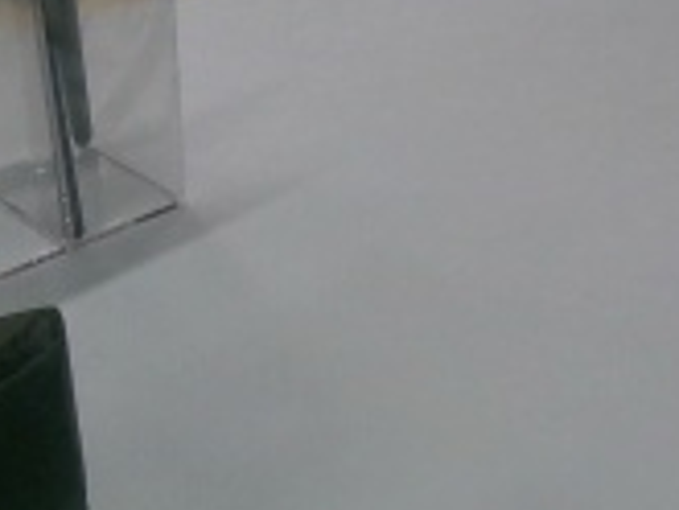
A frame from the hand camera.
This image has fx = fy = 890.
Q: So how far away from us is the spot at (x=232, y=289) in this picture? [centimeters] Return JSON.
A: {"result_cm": 25.2}
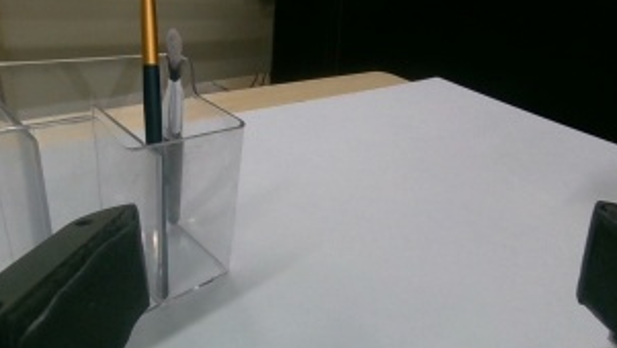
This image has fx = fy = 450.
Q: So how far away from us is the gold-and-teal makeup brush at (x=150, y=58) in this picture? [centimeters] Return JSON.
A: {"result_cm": 21.0}
